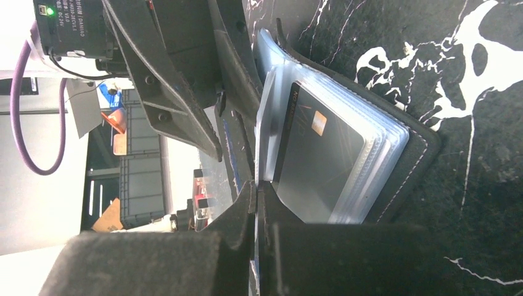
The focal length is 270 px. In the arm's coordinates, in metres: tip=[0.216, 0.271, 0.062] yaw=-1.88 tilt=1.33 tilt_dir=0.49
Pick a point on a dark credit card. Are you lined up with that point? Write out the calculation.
Dark credit card: at (314, 160)
Spot straight below the gripper: (307, 180)
Gap right in the picture ≈ 0.007 m
Gap up in the picture ≈ 0.013 m
Picture right, in the arm's axes = (cos(yaw), sin(yaw)) = (cos(-1.88), sin(-1.88)) = (-0.304, -0.953)
Picture up, in the arm's axes = (-sin(yaw), cos(yaw)) = (0.953, -0.304)
Move = gap right × picture right + gap up × picture up = 0.007 × (-0.304, -0.953) + 0.013 × (0.953, -0.304) = (0.010, -0.011) m
Target = tip + move = (0.216, 0.271) + (0.010, -0.011) = (0.226, 0.260) m
Length of the move = √(0.010² + (-0.011)²) = 0.015 m
Lined up (within 0.02 m)? 0.015 < 0.02, so yes
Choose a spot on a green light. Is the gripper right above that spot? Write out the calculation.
Green light: at (50, 12)
Spot straight below the gripper: (307, 180)
Gap right in the picture ≈ -0.114 m
Gap up in the picture ≈ 0.116 m
Picture right, in the arm's axes = (cos(yaw), sin(yaw)) = (cos(-1.88), sin(-1.88)) = (-0.304, -0.953)
Picture up, in the arm's axes = (-sin(yaw), cos(yaw)) = (0.953, -0.304)
Move = gap right × picture right + gap up × picture up = -0.114 × (-0.304, -0.953) + 0.116 × (0.953, -0.304) = (0.145, 0.073) m
Target = tip + move = (0.216, 0.271) + (0.145, 0.073) = (0.361, 0.344) m
Length of the move = √(0.145² + 0.073²) = 0.162 m
Lined up (within 0.02 m)? 0.162 ≥ 0.02, so no
